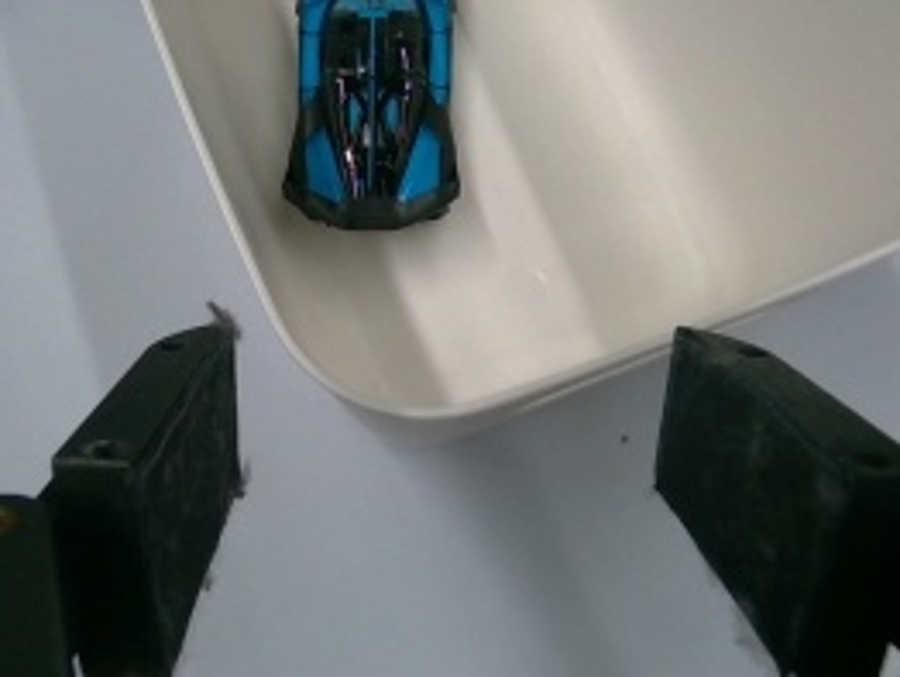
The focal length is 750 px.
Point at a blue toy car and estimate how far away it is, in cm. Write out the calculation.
Pixel: (376, 70)
Endpoints: (300, 73), (451, 73)
Size in the image = 451 − 300 = 151 px
Real size ≈ 6.1 cm
Distance from the camera = focal length × real size / size in the image = 750 × 6.1 / 151 = 30.3 cm
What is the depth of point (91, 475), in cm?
6.8
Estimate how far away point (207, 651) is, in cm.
28.0
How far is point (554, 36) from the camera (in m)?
0.339
